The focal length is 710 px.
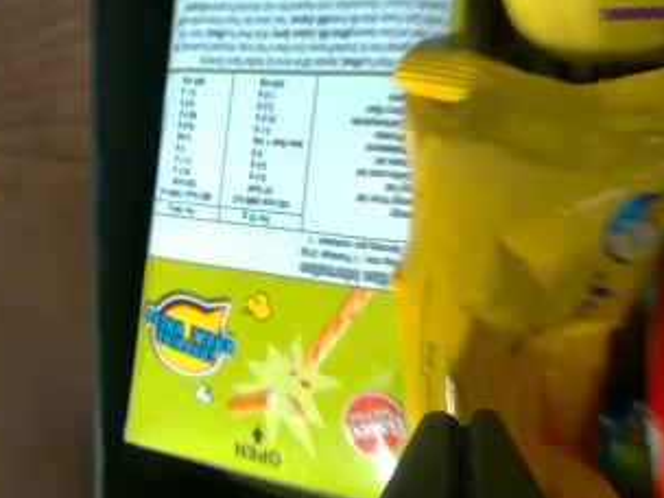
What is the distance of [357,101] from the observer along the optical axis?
0.447 feet

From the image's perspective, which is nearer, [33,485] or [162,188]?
[162,188]

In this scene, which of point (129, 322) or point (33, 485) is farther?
point (33, 485)

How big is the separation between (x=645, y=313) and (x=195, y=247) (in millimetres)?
94

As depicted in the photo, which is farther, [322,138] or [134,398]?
[134,398]

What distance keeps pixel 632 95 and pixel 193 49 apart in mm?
95

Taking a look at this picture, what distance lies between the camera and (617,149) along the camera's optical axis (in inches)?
3.96

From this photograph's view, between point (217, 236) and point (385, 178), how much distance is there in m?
0.041

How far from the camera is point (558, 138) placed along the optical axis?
0.104 meters

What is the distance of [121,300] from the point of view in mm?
174

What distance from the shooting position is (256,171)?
0.149 metres

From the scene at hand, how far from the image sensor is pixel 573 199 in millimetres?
101

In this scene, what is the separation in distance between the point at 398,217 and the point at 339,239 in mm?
14

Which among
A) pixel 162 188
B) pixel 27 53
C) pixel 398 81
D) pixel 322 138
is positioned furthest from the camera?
pixel 27 53

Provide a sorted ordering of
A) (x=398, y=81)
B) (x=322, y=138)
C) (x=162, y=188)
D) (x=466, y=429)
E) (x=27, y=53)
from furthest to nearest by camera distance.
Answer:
(x=27, y=53) → (x=162, y=188) → (x=322, y=138) → (x=398, y=81) → (x=466, y=429)

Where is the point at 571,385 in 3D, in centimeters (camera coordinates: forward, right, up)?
(10.8, 3.7, -2.1)

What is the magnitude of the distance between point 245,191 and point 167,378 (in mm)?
46

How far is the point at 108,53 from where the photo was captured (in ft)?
0.549

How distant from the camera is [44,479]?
0.355 m

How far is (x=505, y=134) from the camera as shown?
10.8 centimetres

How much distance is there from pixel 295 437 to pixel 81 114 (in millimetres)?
215

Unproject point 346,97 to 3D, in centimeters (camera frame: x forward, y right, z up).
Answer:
(13.7, 0.3, 2.9)

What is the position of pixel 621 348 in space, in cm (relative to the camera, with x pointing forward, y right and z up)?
(10.9, 4.6, -1.6)
